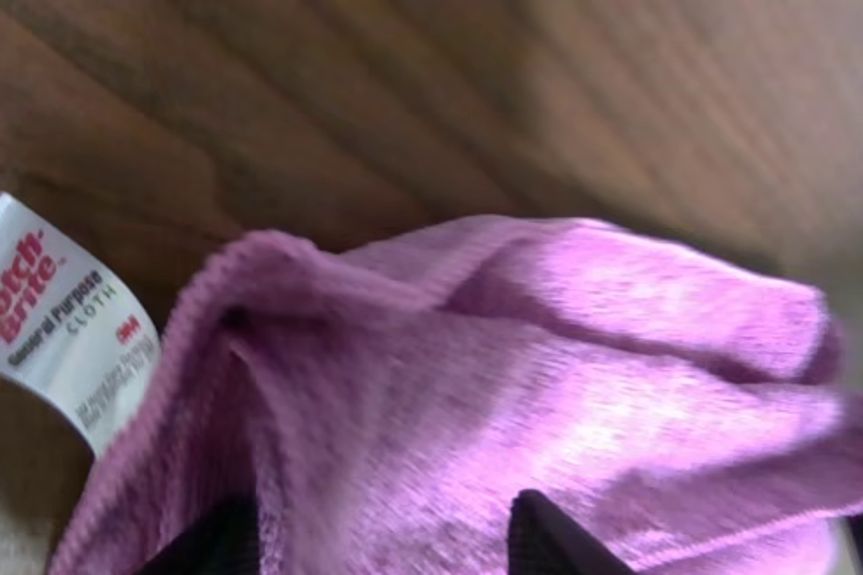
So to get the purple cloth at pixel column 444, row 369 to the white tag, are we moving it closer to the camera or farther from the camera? closer
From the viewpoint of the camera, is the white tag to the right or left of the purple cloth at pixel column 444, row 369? left
